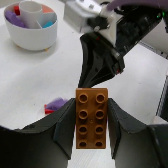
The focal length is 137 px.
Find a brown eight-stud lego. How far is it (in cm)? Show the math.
Pixel: (91, 118)
Edge pixels: (91, 88), (91, 148)
Size in the image = 148 - 88 = 60 px
Actual size ~ 6.2 cm
Depth = focal length * actual size / size in the image = 137 * 6.2 / 60 = 14.2 cm
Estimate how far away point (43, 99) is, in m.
0.364
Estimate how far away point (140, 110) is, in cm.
42.1
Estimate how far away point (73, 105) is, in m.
0.125
